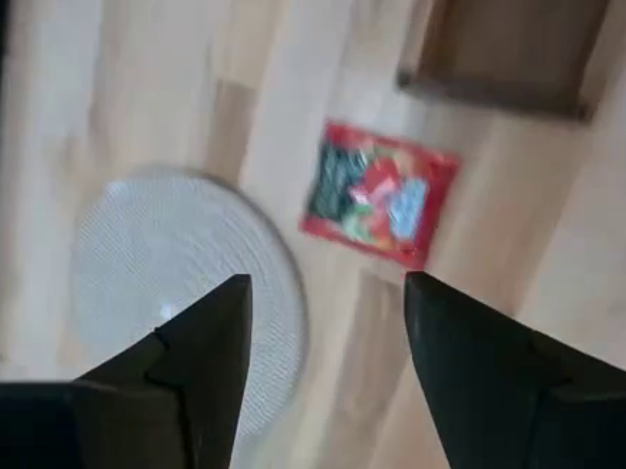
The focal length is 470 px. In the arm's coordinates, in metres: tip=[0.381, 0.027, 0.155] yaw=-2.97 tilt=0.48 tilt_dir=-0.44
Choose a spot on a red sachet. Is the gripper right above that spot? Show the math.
Red sachet: at (382, 211)
Going straight down, the gripper lands at: (421, 229)
Offset right in the picture ≈ -0.021 m
Offset up in the picture ≈ 0.010 m
Picture right, in the arm's axes = (cos(yaw), sin(yaw)) = (cos(-2.97), sin(-2.97)) = (-0.985, -0.171)
Picture up, in the arm's axes = (-sin(yaw), cos(yaw)) = (0.171, -0.985)
Move = offset right × picture right + offset up × picture up = -0.021 × (-0.985, -0.171) + 0.010 × (0.171, -0.985) = (0.022, -0.006) m
Goal = tip + move = (0.381, 0.027) + (0.022, -0.006) = (0.403, 0.021) m
Distance to move = √(0.022² + (-0.006)²) = 0.023 m
Lined up (within 0.02 m)? 0.023 ≥ 0.02, so no
